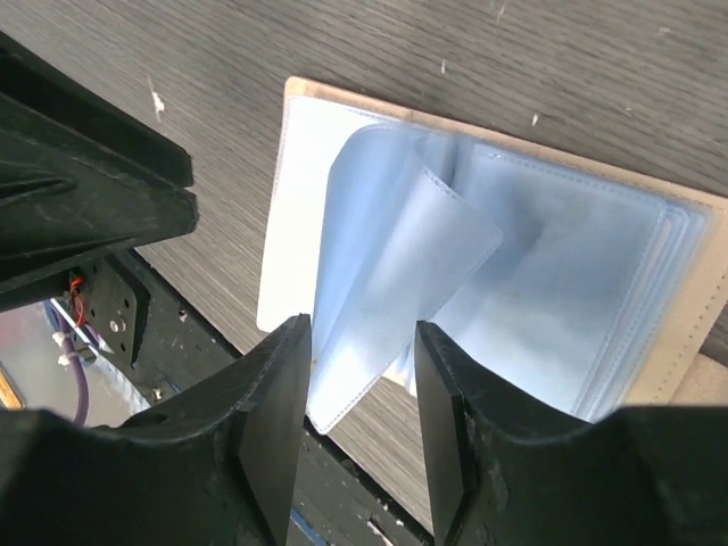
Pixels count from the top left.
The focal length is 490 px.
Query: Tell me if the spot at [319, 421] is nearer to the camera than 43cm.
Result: Yes
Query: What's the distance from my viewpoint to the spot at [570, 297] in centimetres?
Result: 14.3
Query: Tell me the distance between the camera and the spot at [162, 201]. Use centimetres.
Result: 14.6
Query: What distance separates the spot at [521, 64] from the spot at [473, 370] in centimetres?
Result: 9.3
